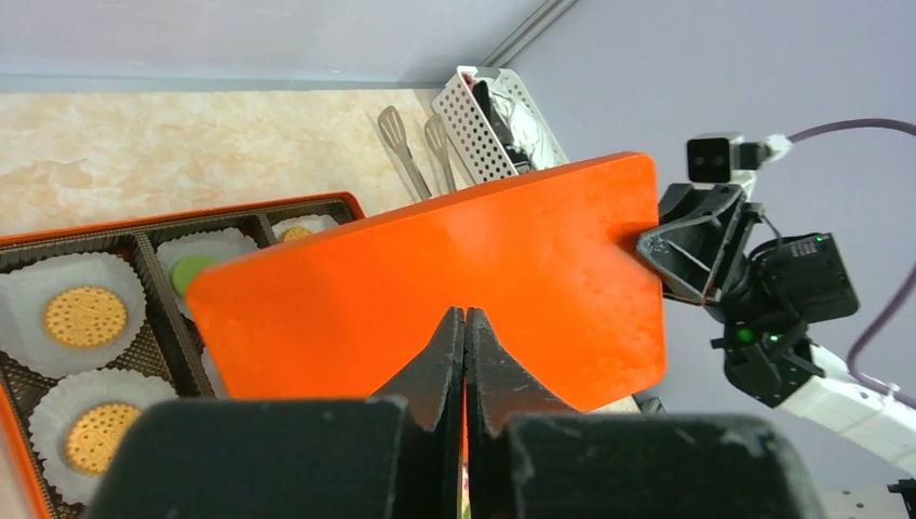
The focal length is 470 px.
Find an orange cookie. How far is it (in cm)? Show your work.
Pixel: (86, 313)
Edges: (85, 287), (85, 347)
Apparent size = 347 - 287 = 60 px
Physical size ≈ 4.7 cm
Distance = focal length * physical size / apparent size = 470 * 4.7 / 60 = 36.8 cm
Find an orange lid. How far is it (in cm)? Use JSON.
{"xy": [319, 313], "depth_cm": 28.0}
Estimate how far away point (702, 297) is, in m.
0.36
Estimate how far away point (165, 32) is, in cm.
44.1
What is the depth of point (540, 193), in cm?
30.7
